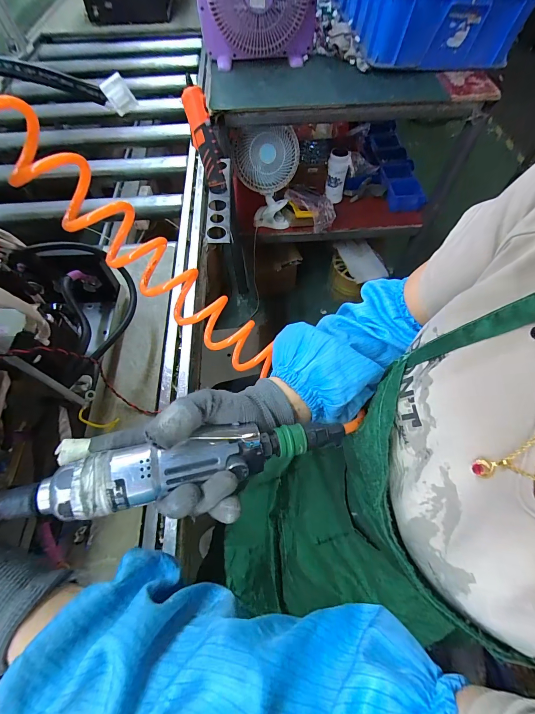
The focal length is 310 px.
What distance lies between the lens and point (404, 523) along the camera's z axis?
225mm

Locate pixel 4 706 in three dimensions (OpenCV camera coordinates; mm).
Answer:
(-130, 173, 163)

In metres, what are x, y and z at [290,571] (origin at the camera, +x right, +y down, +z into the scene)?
(0.031, 0.286, 0.430)

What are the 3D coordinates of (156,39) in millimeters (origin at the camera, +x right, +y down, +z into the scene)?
(-386, -1111, 1028)

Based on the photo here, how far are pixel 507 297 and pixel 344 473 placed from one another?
0.268 m

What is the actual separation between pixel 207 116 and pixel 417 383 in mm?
673

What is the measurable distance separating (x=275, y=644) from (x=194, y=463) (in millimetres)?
115

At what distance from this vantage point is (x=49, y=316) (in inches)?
15.65

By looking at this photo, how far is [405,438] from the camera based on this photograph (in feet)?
0.780

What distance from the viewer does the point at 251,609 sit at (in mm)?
434

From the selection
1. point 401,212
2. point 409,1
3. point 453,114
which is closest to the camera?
point 409,1

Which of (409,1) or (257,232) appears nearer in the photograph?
(409,1)

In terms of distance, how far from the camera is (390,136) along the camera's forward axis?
4.004ft

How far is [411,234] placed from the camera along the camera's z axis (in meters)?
1.166

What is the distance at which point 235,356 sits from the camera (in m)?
0.373

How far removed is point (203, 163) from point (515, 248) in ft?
2.187

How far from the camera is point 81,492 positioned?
0.208 m

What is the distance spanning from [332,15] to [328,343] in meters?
1.226

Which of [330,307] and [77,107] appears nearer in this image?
[77,107]

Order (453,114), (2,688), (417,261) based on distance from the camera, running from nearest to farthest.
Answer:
(2,688), (453,114), (417,261)

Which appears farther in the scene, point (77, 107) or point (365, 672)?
point (77, 107)

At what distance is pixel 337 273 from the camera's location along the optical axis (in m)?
1.293

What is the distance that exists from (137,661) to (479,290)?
30.0 centimetres
